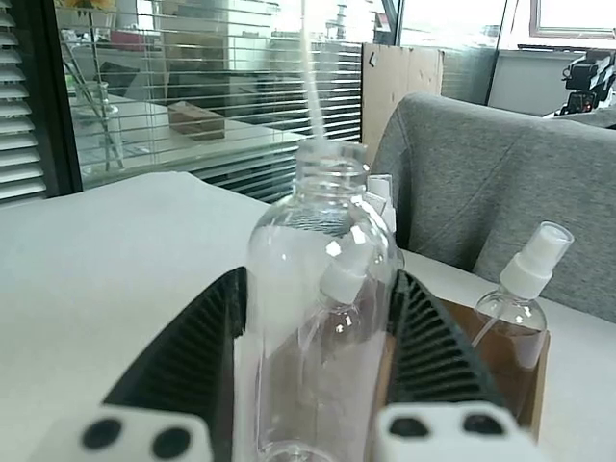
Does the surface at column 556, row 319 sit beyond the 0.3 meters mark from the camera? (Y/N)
Y
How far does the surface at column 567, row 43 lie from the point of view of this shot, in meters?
1.788 meters
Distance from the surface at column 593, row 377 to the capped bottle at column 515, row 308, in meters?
0.160 meters
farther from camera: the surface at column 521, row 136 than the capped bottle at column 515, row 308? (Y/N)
Y
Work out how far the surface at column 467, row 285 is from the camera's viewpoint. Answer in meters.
0.487 meters
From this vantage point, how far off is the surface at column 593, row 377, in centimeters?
35.3 centimeters
